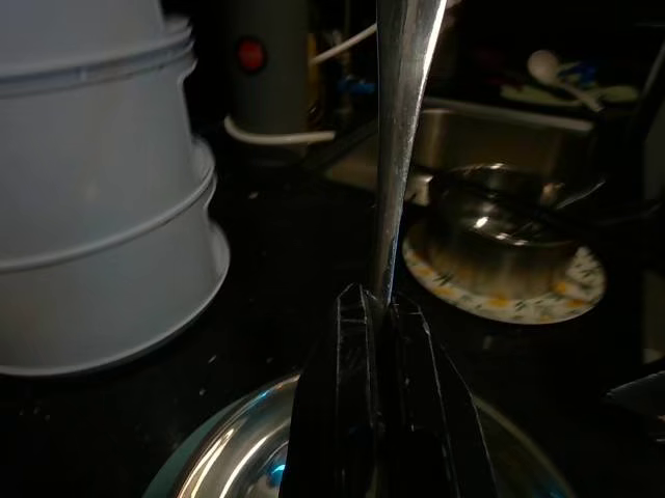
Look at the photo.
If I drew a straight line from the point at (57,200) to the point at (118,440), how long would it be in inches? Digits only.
6.1
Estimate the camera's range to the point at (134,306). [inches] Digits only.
11.2
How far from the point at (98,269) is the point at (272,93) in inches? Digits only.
13.6
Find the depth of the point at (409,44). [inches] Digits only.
3.1
